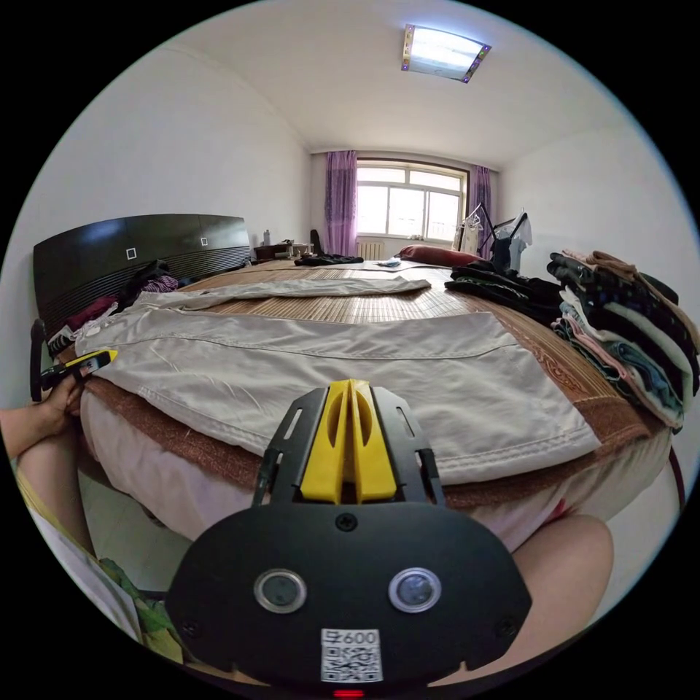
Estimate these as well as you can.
<question>Which has the larger depth value, the spot at (473, 196) or the spot at (215, 484)?</question>
<answer>spot at (473, 196)</answer>
<question>Order the spot at (236, 520) and the spot at (286, 191) by distance to the camera: which is closest?</question>
<answer>spot at (236, 520)</answer>
<question>Are the camera and the spot at (235, 479) more than 0.3m apart? Reply YES or NO.</question>
<answer>NO</answer>
<question>Tell me the distance between the camera and the spot at (345, 216). Give it in meters. Just the number.</question>
<answer>3.65</answer>
<question>If I'm looking through this camera, how far away is the spot at (368, 255) (meters)? Just the number.</question>
<answer>4.00</answer>
<question>how far is it the spot at (473, 196) to the spot at (345, 216)
Give it in meters. Just the number.</question>
<answer>2.79</answer>
